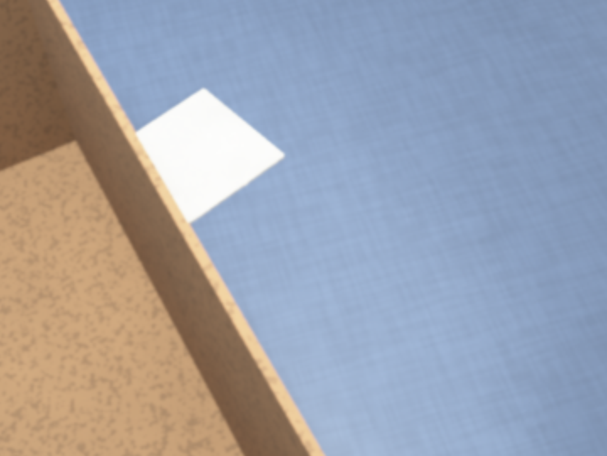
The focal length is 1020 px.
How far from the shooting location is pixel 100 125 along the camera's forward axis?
19.69 inches

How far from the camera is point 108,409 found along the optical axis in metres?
0.540

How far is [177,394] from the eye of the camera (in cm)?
54.3

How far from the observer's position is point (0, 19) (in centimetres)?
56.8

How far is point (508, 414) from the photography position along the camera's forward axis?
53.1 cm
